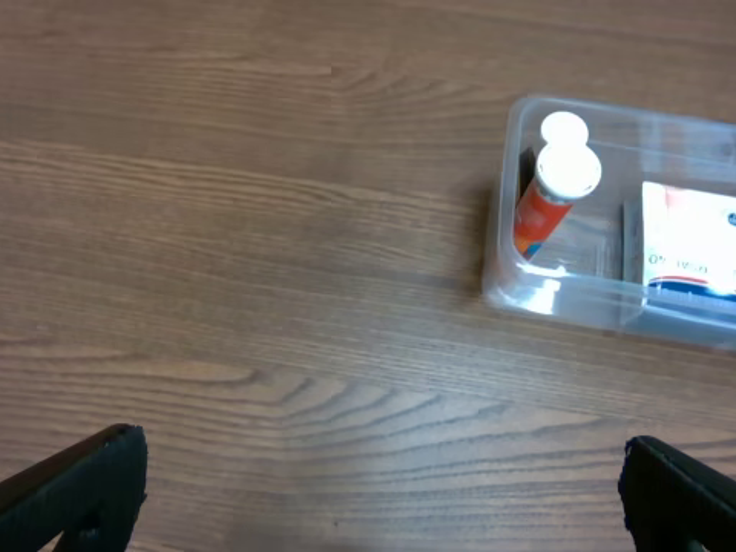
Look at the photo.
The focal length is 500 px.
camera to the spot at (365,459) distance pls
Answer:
Around 34.1 cm
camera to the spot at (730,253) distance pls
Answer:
Around 35.0 cm
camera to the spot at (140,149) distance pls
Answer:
Around 42.5 cm
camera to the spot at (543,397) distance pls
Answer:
Around 35.8 cm
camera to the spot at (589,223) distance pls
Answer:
Around 40.8 cm
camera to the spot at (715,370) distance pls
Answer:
Around 36.7 cm
